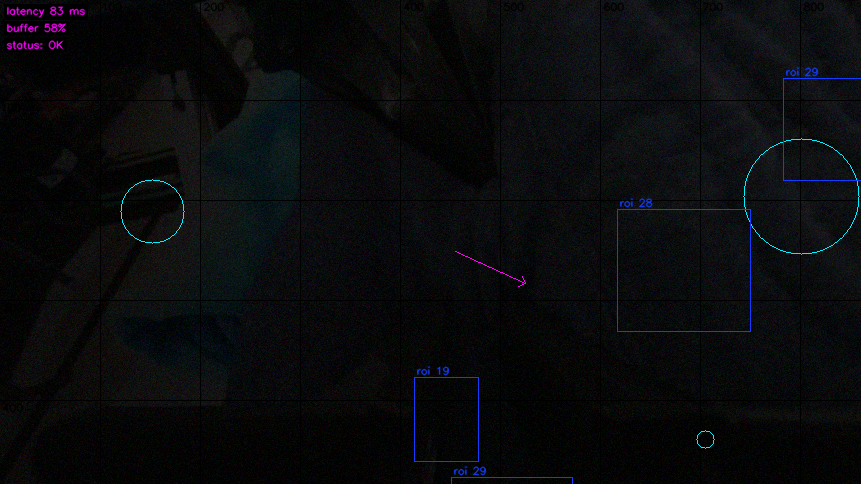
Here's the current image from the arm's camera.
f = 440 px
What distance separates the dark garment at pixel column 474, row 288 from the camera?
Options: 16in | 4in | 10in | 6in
4in
